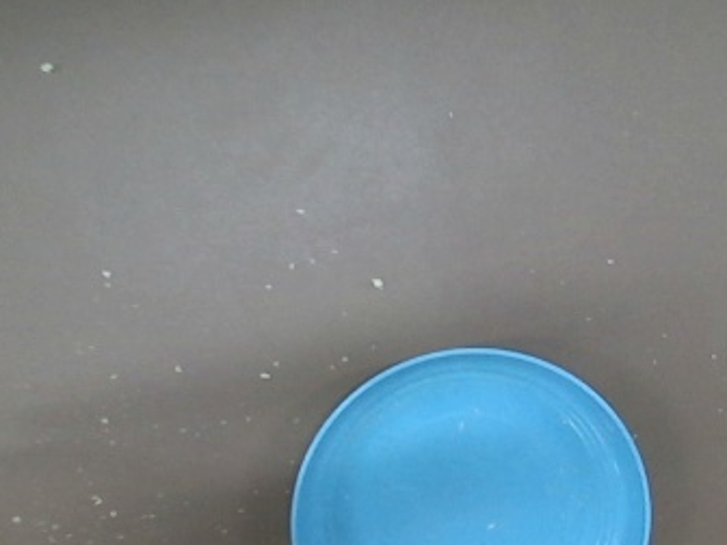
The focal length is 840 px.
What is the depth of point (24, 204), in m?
0.454
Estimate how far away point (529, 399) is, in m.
0.465
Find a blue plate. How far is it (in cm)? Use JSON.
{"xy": [470, 509], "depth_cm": 48.1}
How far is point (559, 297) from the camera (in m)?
0.469
